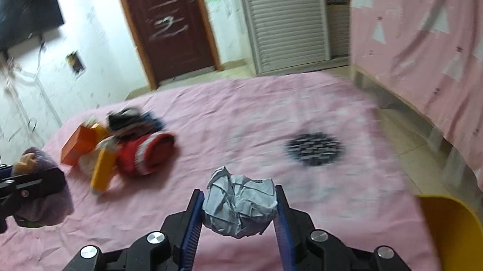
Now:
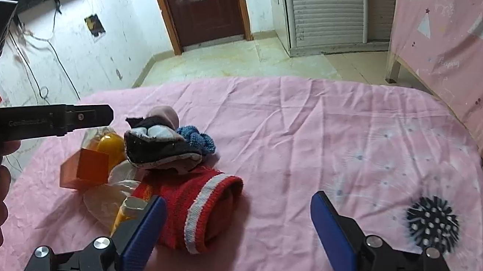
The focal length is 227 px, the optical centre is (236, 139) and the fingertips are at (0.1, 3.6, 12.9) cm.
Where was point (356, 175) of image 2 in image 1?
[252, 126]
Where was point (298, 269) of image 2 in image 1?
[205, 178]
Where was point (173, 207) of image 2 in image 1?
[132, 147]
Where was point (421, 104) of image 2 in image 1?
[317, 80]
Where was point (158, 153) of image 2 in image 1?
[126, 123]
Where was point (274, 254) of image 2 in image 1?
[192, 172]
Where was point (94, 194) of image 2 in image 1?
[85, 156]
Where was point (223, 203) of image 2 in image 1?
[161, 145]
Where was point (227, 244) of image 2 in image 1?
[164, 170]
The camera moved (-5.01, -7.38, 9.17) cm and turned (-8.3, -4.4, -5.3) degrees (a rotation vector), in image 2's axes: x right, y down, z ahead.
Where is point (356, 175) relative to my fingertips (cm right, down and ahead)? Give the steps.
In image 1: (252, 126)
Lens distortion: too large to triangulate
Depth ≈ 15.1 cm
Right of the camera ≈ 9.0 cm
Down from the camera ≈ 2.7 cm
From the fingertips = (right, down, depth) - fingertips = (9.0, 2.7, 15.1) - (0.1, 3.6, 12.9) = (8.9, -0.9, 2.2) cm
Would the fingertips close on that exact spot? no
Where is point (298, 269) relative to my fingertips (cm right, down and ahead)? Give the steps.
In image 1: (205, 178)
Lens distortion: too large to triangulate
Depth ≈ 11.5 cm
Right of the camera ≈ 3.7 cm
Down from the camera ≈ 7.7 cm
From the fingertips = (right, down, depth) - fingertips = (3.7, 7.7, 11.5) - (0.1, 3.6, 12.9) = (3.6, 4.1, -1.4) cm
Would the fingertips close on that exact spot? no
